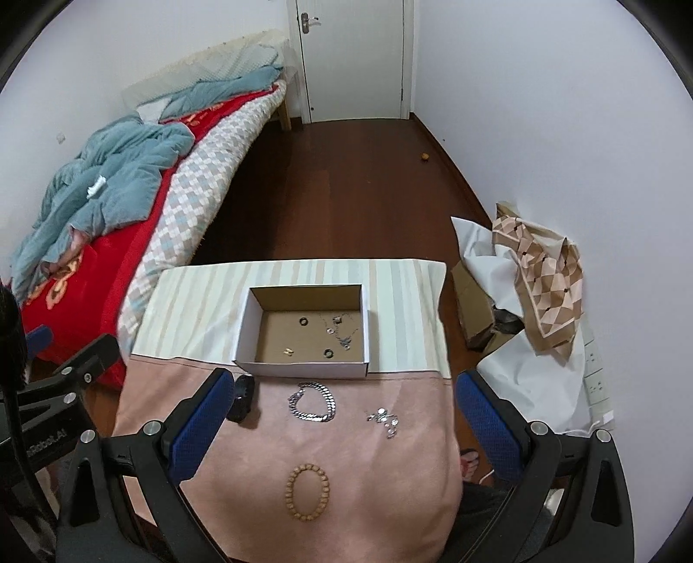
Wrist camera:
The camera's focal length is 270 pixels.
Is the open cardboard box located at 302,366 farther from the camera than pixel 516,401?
no
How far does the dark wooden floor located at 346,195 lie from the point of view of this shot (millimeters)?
1328 millimeters
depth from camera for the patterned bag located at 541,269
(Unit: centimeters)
61.9 centimeters
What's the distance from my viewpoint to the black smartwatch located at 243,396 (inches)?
12.9 inches
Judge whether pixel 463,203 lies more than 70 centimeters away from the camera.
yes
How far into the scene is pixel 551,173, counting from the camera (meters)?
0.594 meters
